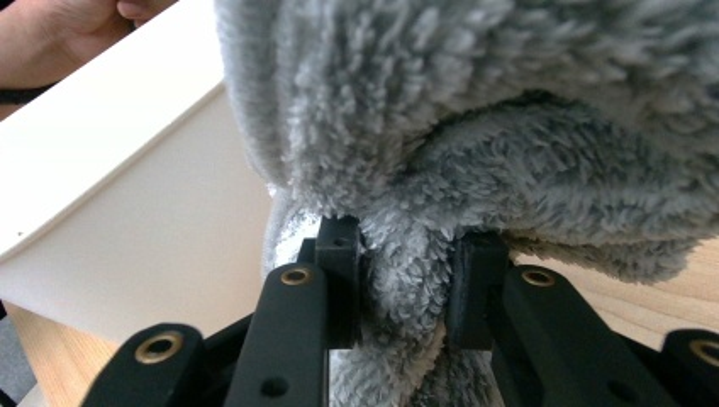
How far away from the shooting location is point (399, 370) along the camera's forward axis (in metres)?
0.083

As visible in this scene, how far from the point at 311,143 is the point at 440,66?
0.027 metres

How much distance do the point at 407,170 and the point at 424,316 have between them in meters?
0.032

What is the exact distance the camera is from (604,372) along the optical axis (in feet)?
0.160

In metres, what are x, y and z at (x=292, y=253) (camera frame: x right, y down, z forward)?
(-0.017, 0.013, 0.096)

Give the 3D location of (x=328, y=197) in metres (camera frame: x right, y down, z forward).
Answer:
(-0.007, -0.001, 0.079)

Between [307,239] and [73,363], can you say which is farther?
[73,363]

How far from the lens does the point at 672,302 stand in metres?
0.168

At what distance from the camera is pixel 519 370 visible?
63 millimetres

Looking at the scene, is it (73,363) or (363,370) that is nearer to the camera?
(363,370)

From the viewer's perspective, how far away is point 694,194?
0.200 feet

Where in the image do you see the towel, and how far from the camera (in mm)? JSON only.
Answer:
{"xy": [475, 128], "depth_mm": 66}

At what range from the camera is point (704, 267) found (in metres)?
0.172

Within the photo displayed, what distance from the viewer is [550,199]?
2.70 inches

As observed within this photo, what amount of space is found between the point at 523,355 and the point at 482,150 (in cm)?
3.7

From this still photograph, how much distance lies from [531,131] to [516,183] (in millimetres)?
10

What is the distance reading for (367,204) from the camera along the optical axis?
0.259 ft
